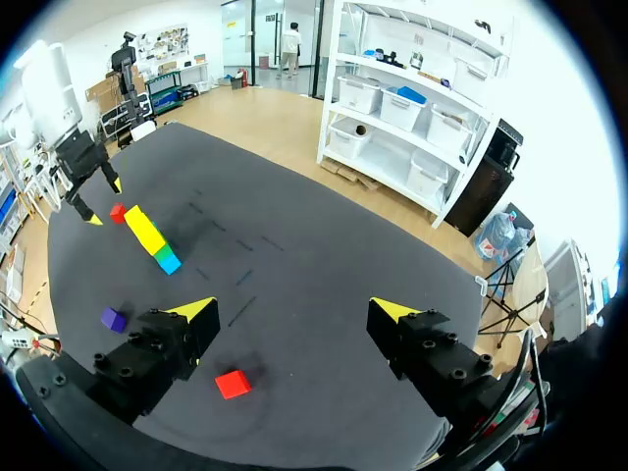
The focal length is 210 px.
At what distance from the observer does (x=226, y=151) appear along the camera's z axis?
1.710ft

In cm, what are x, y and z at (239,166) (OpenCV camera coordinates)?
(-15.0, -15.4, 47.6)

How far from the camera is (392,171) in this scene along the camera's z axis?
56.89 inches

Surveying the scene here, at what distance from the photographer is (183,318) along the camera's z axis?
72 millimetres

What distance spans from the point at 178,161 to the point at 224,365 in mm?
521

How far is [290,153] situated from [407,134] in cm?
103.1

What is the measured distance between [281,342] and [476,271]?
5.122 feet

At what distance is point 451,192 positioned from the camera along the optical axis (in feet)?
3.766

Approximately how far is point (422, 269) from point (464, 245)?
1380 mm

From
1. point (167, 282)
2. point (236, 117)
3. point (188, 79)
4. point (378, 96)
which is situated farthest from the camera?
point (188, 79)

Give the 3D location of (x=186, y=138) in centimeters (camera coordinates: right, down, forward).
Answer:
(-38.5, -30.4, 57.3)

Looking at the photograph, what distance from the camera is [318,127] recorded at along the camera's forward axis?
7.108 feet

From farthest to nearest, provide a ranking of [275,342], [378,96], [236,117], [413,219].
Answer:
1. [236,117]
2. [413,219]
3. [378,96]
4. [275,342]

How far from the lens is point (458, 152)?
3.300ft

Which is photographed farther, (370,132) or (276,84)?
(276,84)

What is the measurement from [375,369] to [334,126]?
5.233 ft

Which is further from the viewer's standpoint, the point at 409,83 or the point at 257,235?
the point at 409,83

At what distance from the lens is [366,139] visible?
1.441 meters

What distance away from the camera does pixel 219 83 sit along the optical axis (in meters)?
3.245

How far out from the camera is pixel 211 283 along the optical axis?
0.952ft

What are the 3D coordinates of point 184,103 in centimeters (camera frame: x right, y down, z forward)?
(-206.7, -223.3, 275.6)

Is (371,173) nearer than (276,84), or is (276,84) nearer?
(371,173)

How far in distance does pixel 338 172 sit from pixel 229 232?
4.597ft
